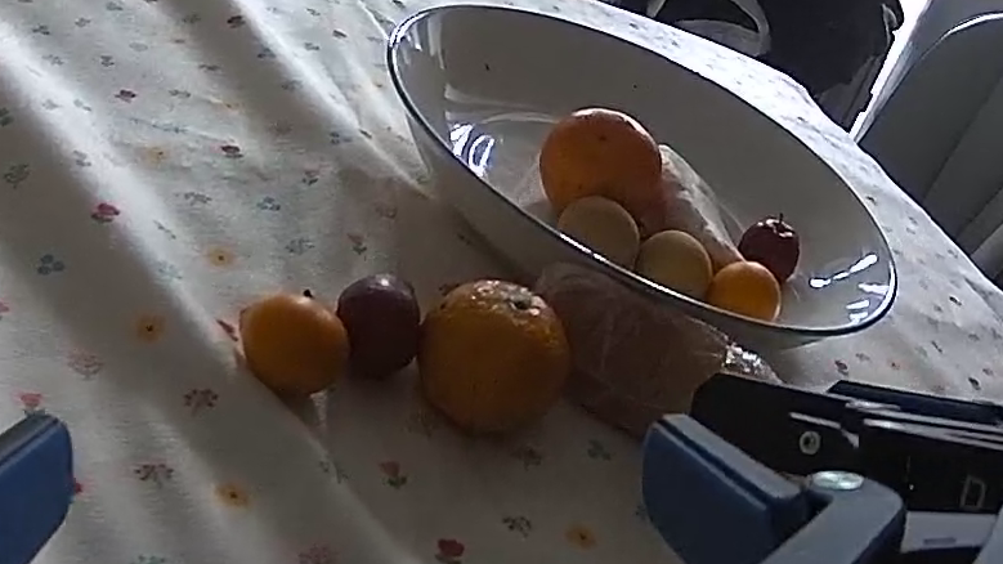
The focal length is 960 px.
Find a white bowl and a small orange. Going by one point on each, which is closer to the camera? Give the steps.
White bowl: at (486, 80), depth ~ 37.8 cm
Small orange: at (492, 341), depth ~ 22.2 cm
Depths: 22.2 < 37.8
Closer to the camera: small orange
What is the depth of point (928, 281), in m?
0.398
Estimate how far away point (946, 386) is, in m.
0.322
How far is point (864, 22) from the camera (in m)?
1.140
